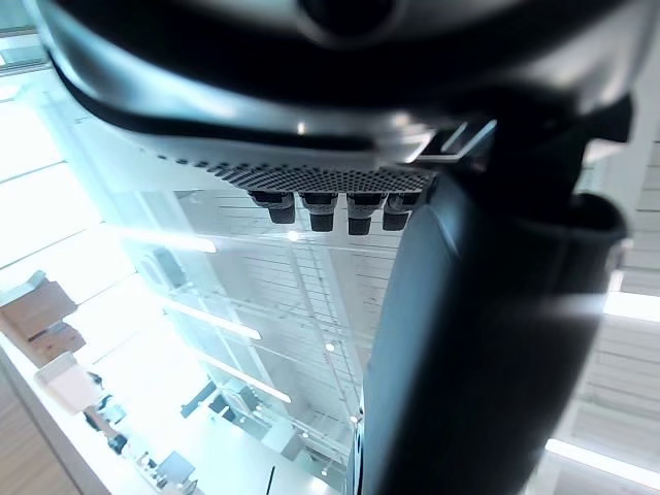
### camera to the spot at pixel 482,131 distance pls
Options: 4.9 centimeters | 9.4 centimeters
4.9 centimeters

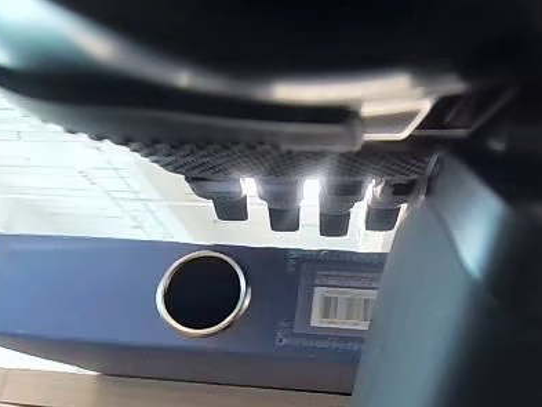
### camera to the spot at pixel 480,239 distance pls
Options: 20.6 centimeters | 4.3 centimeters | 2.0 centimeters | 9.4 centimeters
4.3 centimeters

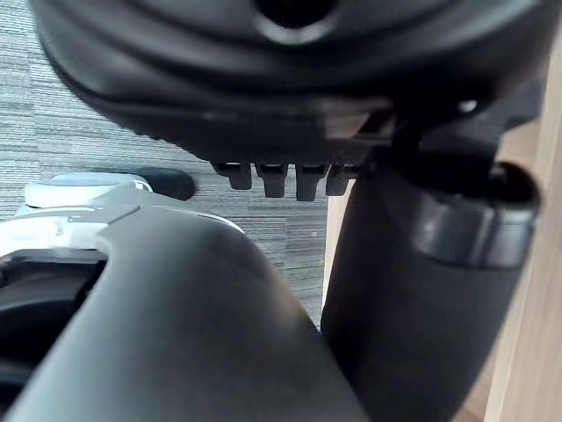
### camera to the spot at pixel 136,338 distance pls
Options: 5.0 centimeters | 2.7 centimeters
5.0 centimeters

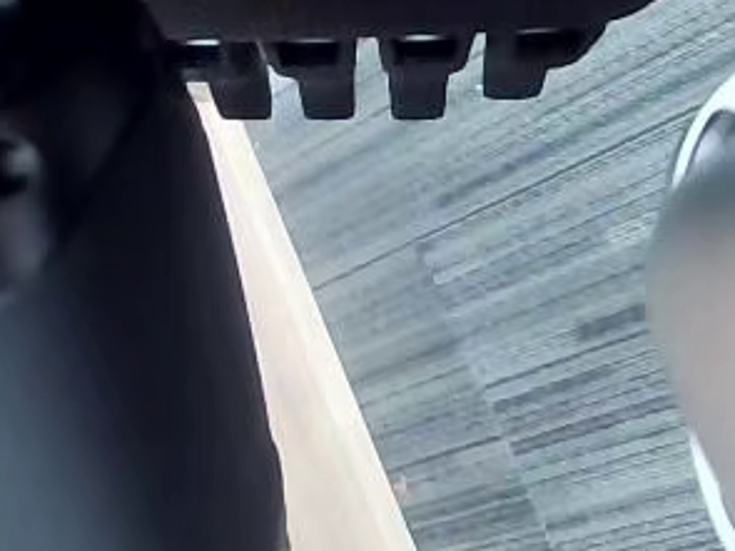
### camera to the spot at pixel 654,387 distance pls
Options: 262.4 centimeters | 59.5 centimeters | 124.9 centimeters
59.5 centimeters

